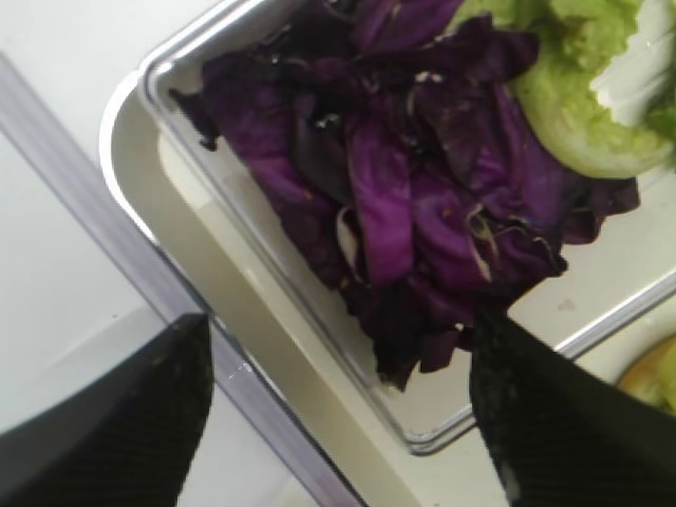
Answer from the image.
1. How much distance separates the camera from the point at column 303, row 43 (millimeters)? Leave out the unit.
156
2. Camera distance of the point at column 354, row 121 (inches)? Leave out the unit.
6.1
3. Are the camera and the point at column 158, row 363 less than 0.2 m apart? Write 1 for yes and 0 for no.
1
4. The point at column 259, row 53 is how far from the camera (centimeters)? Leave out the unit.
15.8
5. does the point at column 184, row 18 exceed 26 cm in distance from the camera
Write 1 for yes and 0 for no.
0
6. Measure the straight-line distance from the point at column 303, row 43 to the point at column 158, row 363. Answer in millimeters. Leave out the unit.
104
